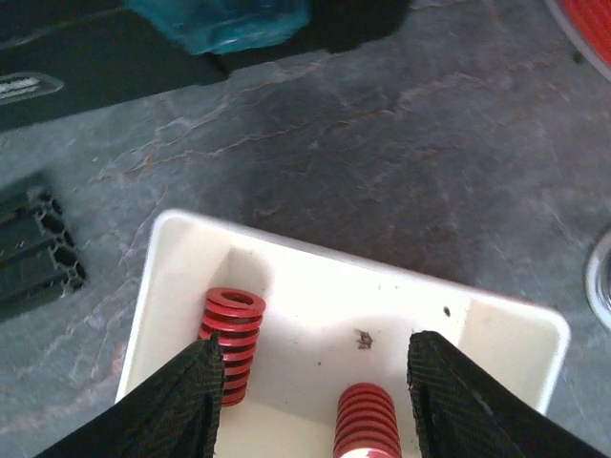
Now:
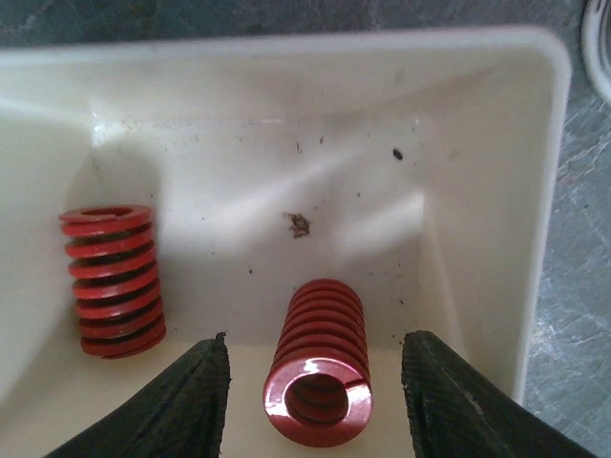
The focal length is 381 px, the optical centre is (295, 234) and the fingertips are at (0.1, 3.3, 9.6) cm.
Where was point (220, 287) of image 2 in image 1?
[292, 368]
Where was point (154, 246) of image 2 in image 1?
[259, 331]
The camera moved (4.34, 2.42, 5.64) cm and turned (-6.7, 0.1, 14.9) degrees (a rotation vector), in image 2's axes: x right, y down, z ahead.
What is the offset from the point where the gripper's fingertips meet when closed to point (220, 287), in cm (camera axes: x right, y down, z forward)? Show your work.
Match in image 1: (292, 368)
Lens distortion: small
Corrected for the turn = (292, 368) rotated by (6.7, -0.1, -14.9) degrees = (319, 317)
Disparity in x = 319 - 220 = 99 px
Pixels from centre = 319 - 295 = 24 px
Depth = (focal length * move right - pixels from centre * move ahead) / disparity = (381 * 4.34 - 24 * 5.64) / 99 = (1653.54 - 135.36) / 99 = 1518.18 / 99 = 15.3 cm
Right of the camera = (x - centre x) * depth / focal length = (220 - 295) * 15.3 / 381 = -3.0 cm
Down from the camera = (y - centre y) * depth / focal length = (287 - 234) * 15.3 / 381 = 2.1 cm
From the fingertips = (right, down, depth) - fingertips = (-3.0, 2.1, 15.3) - (0.1, 3.3, 9.6) = (-3.1, -1.2, 5.7) cm
Between the fingers? no
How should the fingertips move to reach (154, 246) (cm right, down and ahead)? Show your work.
Match in image 1: (259, 331)
Lens distortion: small
Corrected for the turn = (259, 331) rotated by (6.7, -0.1, -14.9) degrees = (279, 291)
Disparity in x = 279 - 154 = 125 px
Pixels from centre = 279 - 295 = -16 px
Depth = (focal length * move right - pixels from centre * move ahead) / disparity = (381 * 4.34 - (-16) * 5.64) / 125 = (1653.54 - (-90.24)) / 125 = 1743.78 / 125 = 14.0 cm
Right of the camera = (x - centre x) * depth / focal length = (154 - 295) * 14.0 / 381 = -5.2 cm
Down from the camera = (y - centre y) * depth / focal length = (246 - 234) * 14.0 / 381 = 0.4 cm
From the fingertips = (right, down, depth) - fingertips = (-5.2, 0.4, 14.0) - (0.1, 3.3, 9.6) = (-5.3, -2.9, 4.4) cm
Between the fingers? no
